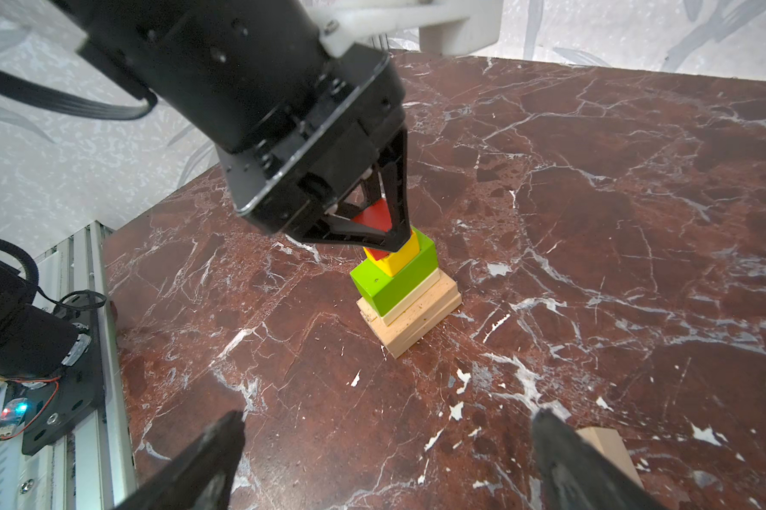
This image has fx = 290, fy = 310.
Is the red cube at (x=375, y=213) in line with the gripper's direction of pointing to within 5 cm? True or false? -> True
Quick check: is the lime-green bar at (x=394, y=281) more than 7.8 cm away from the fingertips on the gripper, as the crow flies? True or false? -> True
